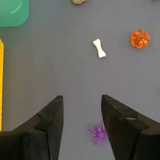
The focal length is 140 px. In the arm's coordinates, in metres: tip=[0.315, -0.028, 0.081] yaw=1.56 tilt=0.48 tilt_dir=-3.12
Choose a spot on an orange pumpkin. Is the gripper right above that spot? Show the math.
Orange pumpkin: at (140, 38)
Going straight down, the gripper lands at: (76, 101)
Offset right in the image ~ 0.085 m
Offset up in the image ~ 0.082 m
Image right, in the arm's axes = (cos(yaw), sin(yaw)) = (cos(1.56), sin(1.56)) = (0.011, 1.000)
Image up, in the arm's axes = (-sin(yaw), cos(yaw)) = (-1.000, 0.011)
Move = offset right * image right + offset up * image up = 0.085 * (0.011, 1.000) + 0.082 * (-1.000, 0.011) = (-0.081, 0.086) m
Goal = tip + move = (0.315, -0.028) + (-0.081, 0.086) = (0.234, 0.058) m
Distance to move = sqrt((-0.081)**2 + 0.086**2) = 0.118 m
Lined up (within 0.02 m)? 0.118 >= 0.02, so no
